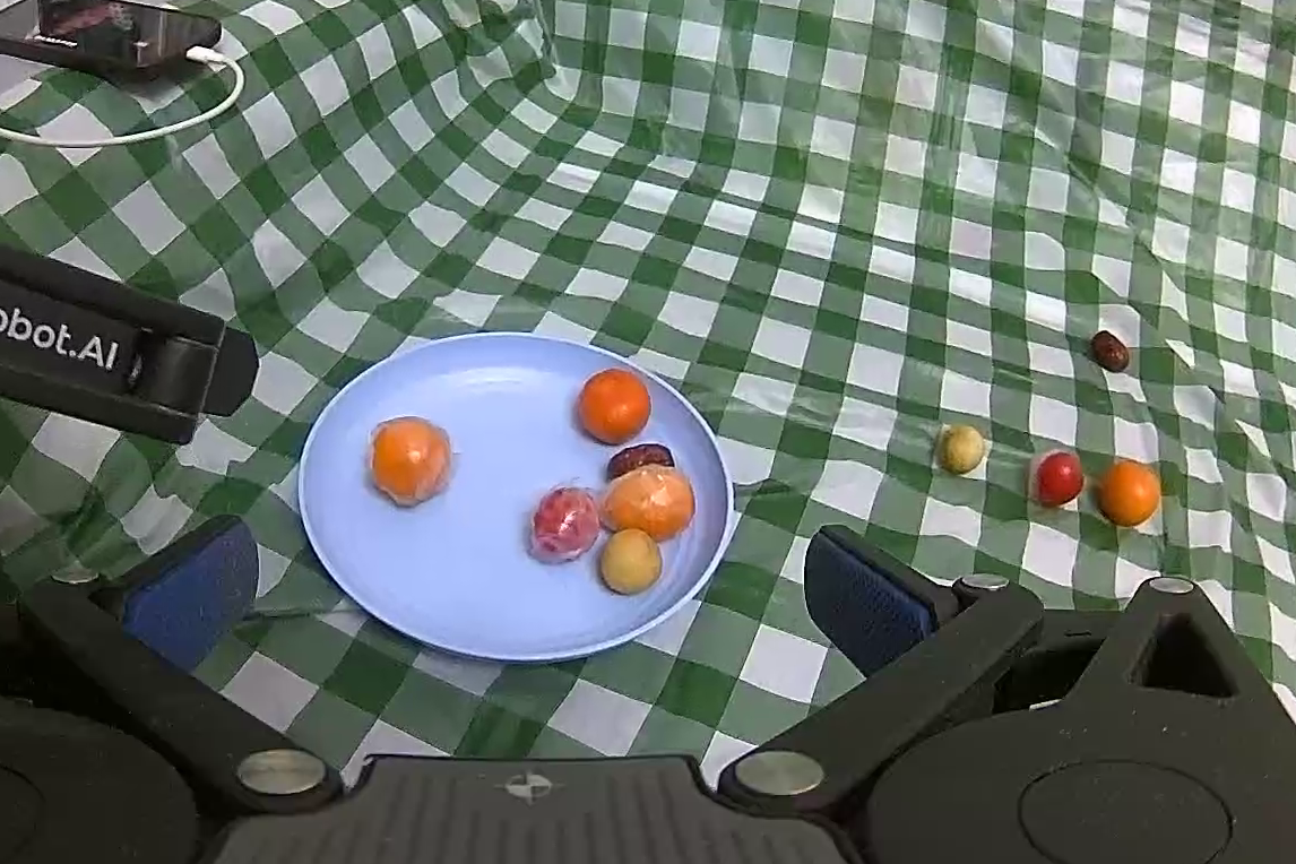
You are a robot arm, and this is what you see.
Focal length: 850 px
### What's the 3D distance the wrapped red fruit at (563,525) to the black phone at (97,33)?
372 millimeters

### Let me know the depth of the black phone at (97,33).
419 millimeters

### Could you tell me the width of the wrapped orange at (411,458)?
39 millimeters

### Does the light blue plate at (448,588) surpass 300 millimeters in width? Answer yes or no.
no

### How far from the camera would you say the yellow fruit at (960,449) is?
413 millimeters

